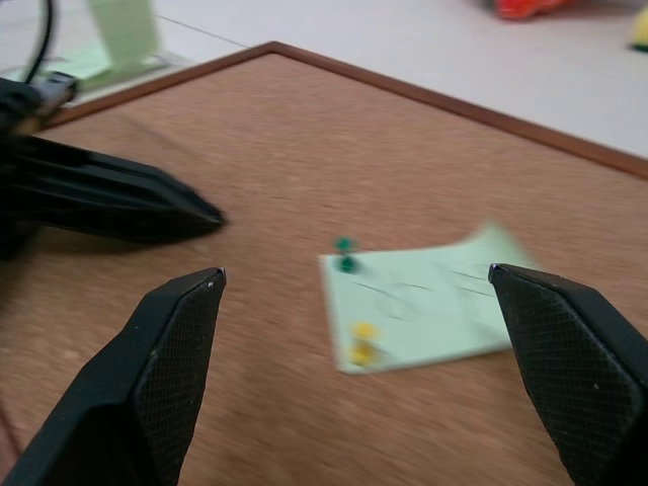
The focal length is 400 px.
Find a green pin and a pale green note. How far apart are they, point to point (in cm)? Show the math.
Green pin: pixel (347, 263), depth: about 15.6 cm
Pale green note: pixel (428, 299), depth: about 14.4 cm
Difference in the image plane: about 3.1 cm
Depth difference = 15.6 - 14.4 = 1.2 cm
Straight-line distance = sqrt(difference in the image plane^2 + depth difference^2) = sqrt(3.1^2 + 1.2^2) = 3.3 cm
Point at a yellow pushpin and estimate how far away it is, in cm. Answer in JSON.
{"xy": [362, 353], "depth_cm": 12.8}
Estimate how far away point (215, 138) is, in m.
0.23
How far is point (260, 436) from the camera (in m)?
0.11
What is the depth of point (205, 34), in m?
0.41
